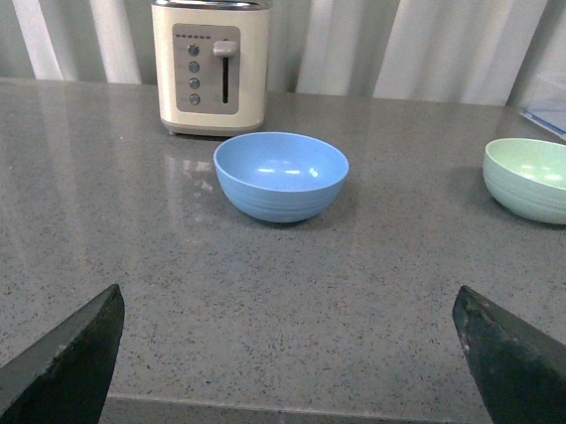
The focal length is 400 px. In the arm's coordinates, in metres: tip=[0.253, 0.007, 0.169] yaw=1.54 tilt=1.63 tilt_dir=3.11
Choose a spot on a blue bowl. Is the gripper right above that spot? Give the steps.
Blue bowl: at (278, 176)
Where the gripper would land: below the picture
Gap right in the picture ~ 0.031 m
Gap up in the picture ~ 0.348 m
Picture right, in the arm's axes = (cos(yaw), sin(yaw)) = (cos(1.54), sin(1.54)) = (0.031, 1.000)
Picture up, in the arm's axes = (-sin(yaw), cos(yaw)) = (-1.000, 0.031)
Move = gap right * picture right + gap up * picture up = 0.031 * (0.031, 1.000) + 0.348 * (-1.000, 0.031) = (-0.347, 0.042) m
New position = tip + move = (0.253, 0.007) + (-0.347, 0.042) = (-0.094, 0.049) m
Length of the move = sqrt((-0.347)**2 + 0.042**2) = 0.350 m
Lined up (within 0.02 m)? 0.350 >= 0.02, so no
